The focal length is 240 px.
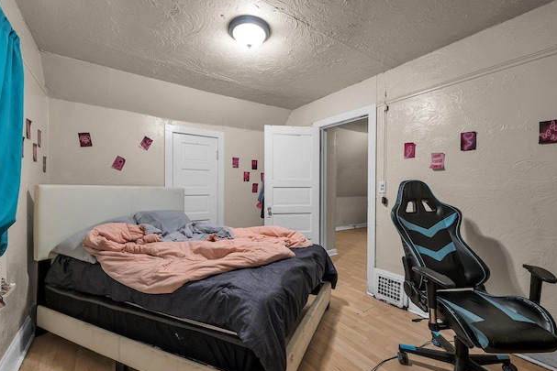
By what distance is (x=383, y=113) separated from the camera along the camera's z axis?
2.69 metres

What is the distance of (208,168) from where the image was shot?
365 centimetres

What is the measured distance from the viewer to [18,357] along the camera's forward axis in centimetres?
159

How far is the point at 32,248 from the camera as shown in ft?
6.60

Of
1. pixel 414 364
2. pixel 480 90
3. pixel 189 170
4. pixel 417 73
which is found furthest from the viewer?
pixel 189 170

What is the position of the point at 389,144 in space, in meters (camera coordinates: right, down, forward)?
(1.18, -0.44, 2.64)

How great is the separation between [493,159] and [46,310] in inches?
143

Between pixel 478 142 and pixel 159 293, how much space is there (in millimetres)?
2600

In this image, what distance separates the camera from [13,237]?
5.38 feet

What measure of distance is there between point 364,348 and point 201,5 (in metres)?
2.71

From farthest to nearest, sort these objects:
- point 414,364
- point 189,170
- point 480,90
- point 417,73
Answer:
point 189,170 → point 417,73 → point 480,90 → point 414,364

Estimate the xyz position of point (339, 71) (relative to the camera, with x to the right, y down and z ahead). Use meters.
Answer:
(0.65, -1.23, 2.68)

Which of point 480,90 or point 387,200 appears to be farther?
point 387,200

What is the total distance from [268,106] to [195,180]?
1.57 meters

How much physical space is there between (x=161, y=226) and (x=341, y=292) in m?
2.11

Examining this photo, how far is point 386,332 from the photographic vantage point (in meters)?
2.04

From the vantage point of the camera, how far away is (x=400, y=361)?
1.65 metres

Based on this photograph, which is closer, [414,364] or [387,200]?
[414,364]

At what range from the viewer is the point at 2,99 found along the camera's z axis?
1312mm

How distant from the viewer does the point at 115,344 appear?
1483 mm

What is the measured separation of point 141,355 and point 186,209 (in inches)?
88.5

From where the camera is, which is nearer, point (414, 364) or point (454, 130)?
point (414, 364)

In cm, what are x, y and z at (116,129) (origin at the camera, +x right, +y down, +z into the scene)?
(-197, -68, 294)
